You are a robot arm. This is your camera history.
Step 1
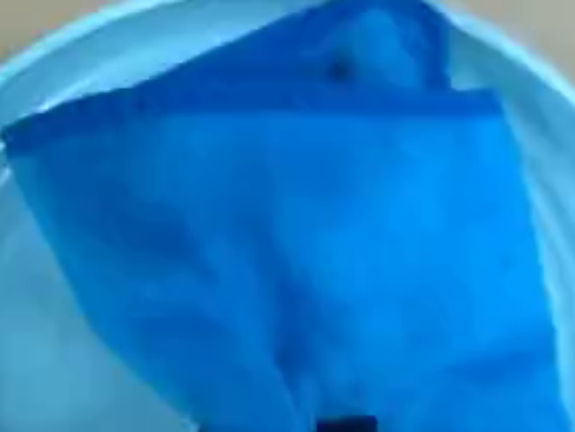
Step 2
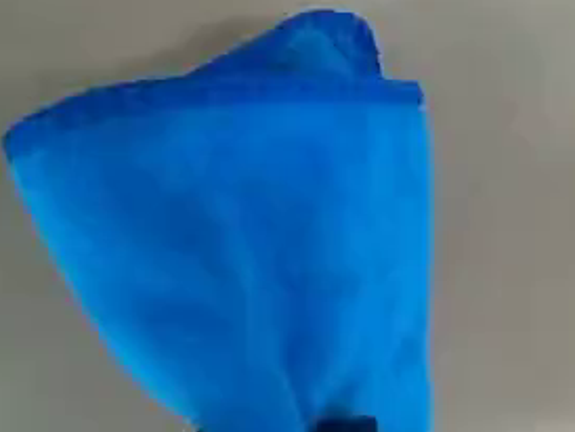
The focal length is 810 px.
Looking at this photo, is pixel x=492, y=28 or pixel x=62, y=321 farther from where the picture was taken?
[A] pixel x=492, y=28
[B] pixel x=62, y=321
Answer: [B]
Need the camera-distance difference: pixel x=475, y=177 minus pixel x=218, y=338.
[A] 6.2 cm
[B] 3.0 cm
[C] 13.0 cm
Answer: [C]
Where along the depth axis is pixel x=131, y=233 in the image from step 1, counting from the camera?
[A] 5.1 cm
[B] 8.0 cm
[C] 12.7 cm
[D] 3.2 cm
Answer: [C]
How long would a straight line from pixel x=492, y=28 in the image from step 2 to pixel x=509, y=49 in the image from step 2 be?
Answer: 0.8 cm
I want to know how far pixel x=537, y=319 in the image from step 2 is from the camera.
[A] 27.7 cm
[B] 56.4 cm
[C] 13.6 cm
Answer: [A]
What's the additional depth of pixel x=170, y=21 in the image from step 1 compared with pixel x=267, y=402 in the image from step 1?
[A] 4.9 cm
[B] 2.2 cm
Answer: [A]
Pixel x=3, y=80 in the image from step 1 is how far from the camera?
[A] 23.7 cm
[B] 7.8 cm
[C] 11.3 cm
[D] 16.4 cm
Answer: [D]
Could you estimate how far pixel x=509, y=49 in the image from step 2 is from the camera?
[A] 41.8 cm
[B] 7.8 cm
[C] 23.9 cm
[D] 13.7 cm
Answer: [C]
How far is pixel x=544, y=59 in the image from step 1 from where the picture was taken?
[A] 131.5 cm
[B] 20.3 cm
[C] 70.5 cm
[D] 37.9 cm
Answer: [B]
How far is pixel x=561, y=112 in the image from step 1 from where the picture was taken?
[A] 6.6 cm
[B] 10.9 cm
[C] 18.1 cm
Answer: [C]
